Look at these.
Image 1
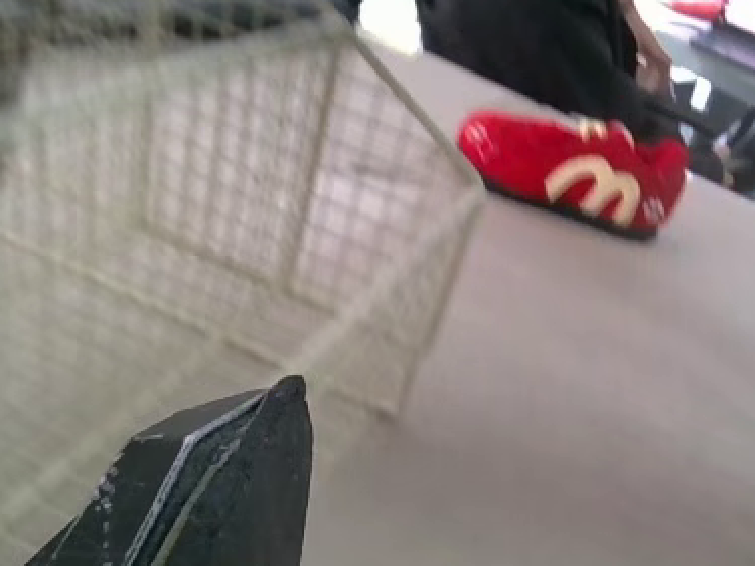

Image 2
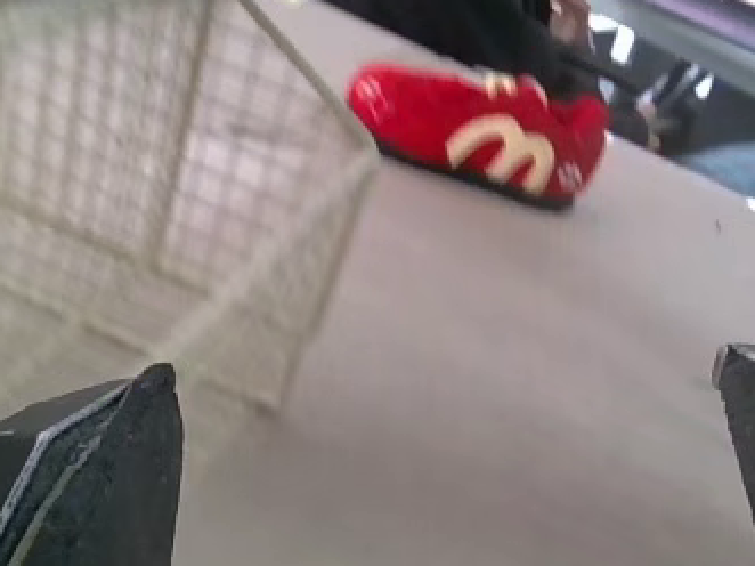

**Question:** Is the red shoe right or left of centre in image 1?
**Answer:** right

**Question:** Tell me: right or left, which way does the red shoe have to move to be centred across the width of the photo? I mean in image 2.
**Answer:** left

